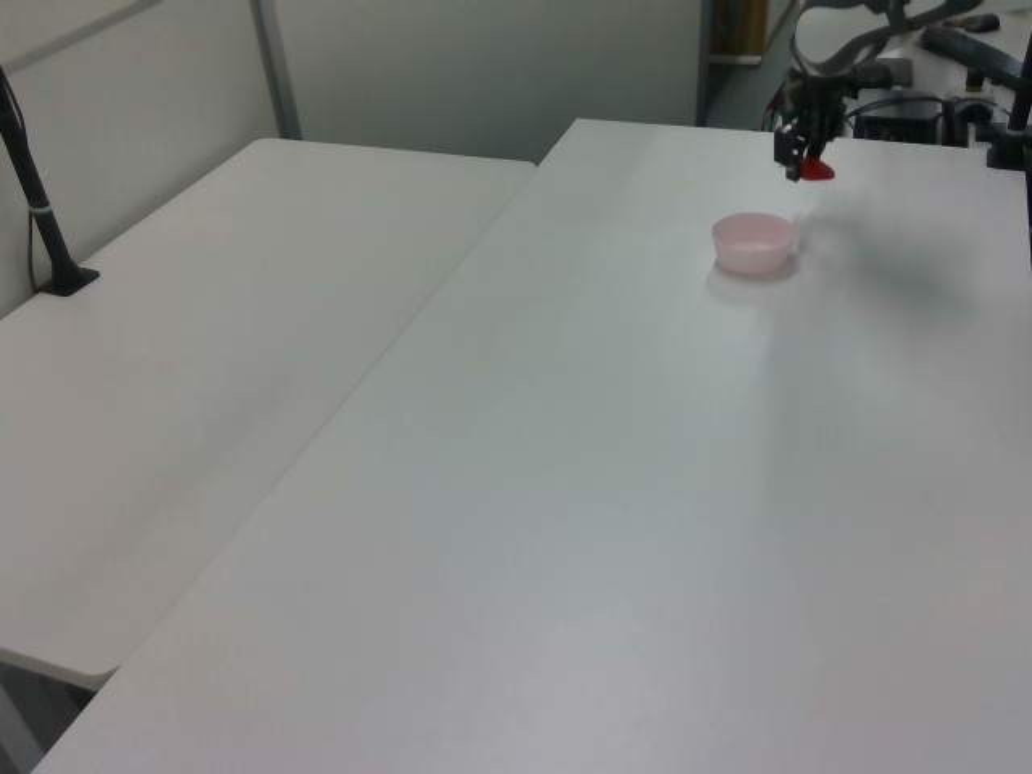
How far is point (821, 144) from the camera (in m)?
1.473
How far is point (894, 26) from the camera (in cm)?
112.7
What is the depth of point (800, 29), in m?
1.218
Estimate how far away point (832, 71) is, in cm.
122.5
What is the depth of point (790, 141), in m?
1.412
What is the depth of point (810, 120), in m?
1.418
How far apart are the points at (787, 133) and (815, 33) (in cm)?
21.8
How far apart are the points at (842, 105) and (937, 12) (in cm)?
37.7
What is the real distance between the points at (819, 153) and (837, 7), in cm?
33.8
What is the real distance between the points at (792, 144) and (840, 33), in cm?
25.3
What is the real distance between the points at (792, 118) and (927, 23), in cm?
31.9
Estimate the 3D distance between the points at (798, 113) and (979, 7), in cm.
35.8
